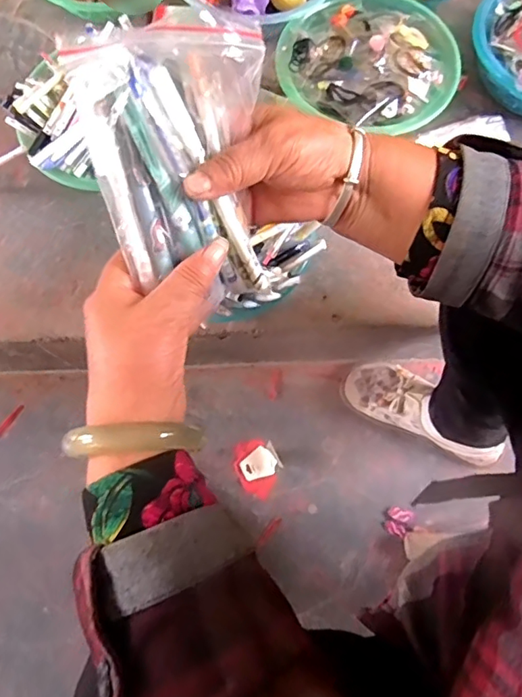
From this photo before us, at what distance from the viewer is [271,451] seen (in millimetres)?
786

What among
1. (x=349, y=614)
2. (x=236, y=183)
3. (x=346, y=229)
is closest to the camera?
(x=236, y=183)

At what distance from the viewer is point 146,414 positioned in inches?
10.43

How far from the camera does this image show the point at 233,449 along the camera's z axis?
80.6cm

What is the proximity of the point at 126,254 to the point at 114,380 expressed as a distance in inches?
2.95

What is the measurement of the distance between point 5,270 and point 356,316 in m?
0.453

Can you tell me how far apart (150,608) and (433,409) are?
1.774 ft

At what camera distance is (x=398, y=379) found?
0.785 metres

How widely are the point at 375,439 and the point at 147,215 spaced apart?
0.614 meters

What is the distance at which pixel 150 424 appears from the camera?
0.266m

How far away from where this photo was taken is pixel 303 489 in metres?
0.797

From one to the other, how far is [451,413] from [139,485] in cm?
51.4

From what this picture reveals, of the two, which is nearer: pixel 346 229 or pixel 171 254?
pixel 171 254

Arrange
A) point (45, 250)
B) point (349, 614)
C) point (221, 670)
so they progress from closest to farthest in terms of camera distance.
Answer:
point (221, 670) < point (45, 250) < point (349, 614)

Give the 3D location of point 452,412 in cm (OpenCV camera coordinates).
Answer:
(23.6, 7.6, 67.1)

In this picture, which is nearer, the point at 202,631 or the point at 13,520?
the point at 202,631

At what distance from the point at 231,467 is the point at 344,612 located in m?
0.245

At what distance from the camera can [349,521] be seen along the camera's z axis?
0.790 m

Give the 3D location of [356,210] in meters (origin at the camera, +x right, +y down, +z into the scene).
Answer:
(0.060, -0.087, 0.322)

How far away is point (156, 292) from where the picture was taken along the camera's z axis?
0.274 m

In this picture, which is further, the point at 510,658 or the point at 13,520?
the point at 13,520

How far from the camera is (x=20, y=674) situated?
0.700 metres

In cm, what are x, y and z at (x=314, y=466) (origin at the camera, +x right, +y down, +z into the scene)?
(7.8, 16.9, 80.1)
